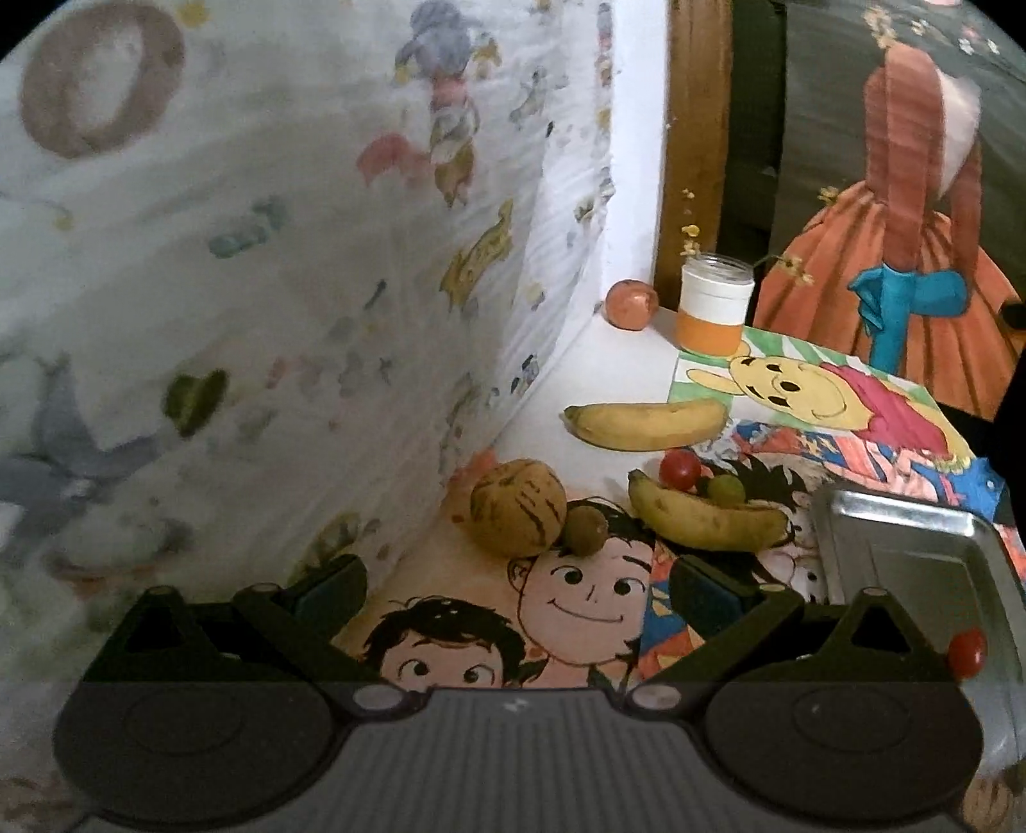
> Viewing this photo upside down, on which side of the jar does the round yellow-brown striped fruit at pixel (518, 516) appear: left or right?
Right
> With depth measured from the camera, does `depth(the round yellow-brown striped fruit at pixel (518, 516)) > depth(the jar)` hold?
No
> Would shifting the round yellow-brown striped fruit at pixel (518, 516) to the right, in the camera's view, reduce its clearance from the jar?
Yes
> A caption banner slides in from one edge of the photo. From which edge, bottom or top, must it come to cover the round yellow-brown striped fruit at pixel (518, 516) before the orange-red fruit at pixel (632, 305)?
Bottom
